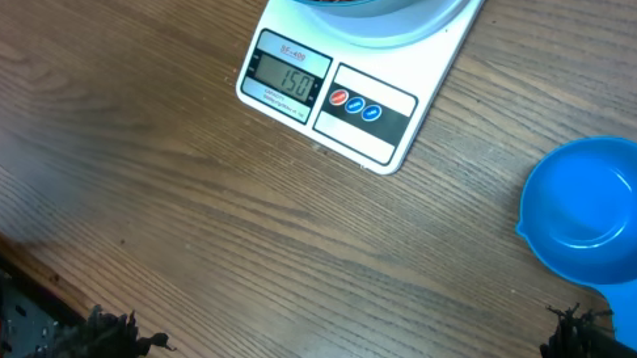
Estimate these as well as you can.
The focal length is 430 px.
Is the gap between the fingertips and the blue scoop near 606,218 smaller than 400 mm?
yep
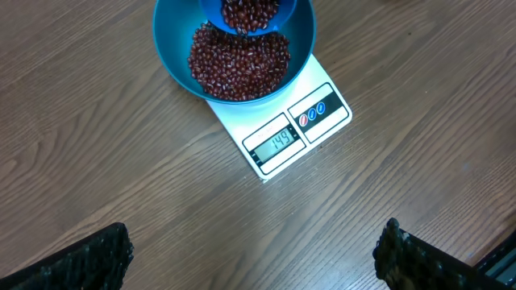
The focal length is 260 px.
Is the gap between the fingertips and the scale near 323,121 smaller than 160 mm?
nope
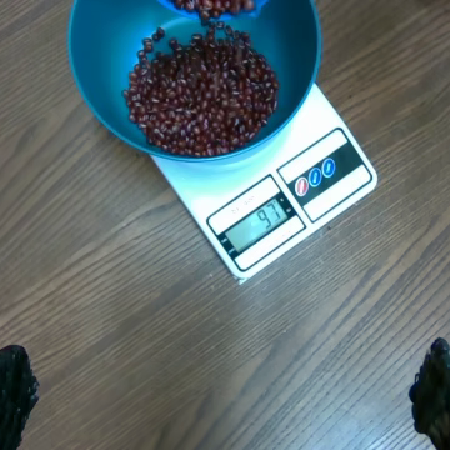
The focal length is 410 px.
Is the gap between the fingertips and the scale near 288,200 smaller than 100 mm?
nope
